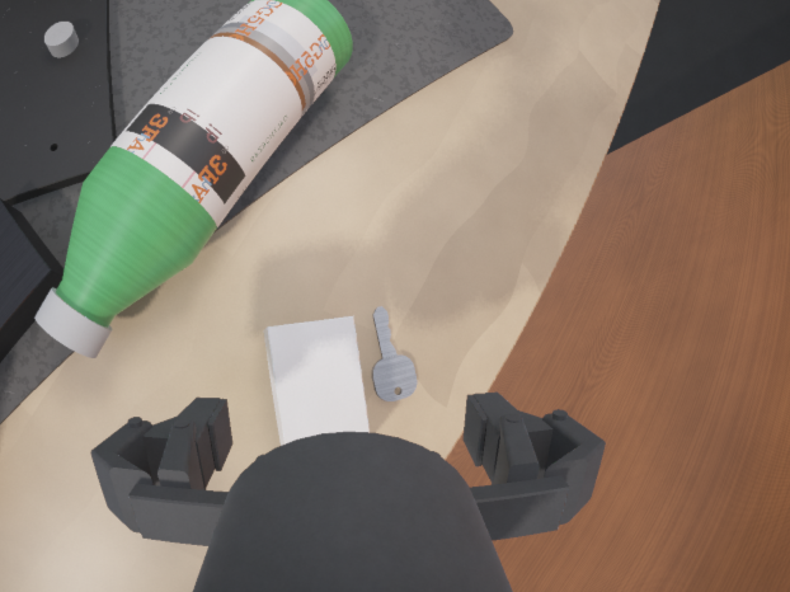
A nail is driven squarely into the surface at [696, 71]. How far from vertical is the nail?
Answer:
90°
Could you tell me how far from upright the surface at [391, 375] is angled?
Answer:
90°
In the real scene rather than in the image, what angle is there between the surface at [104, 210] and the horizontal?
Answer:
25°
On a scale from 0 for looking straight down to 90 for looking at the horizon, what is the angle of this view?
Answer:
20°
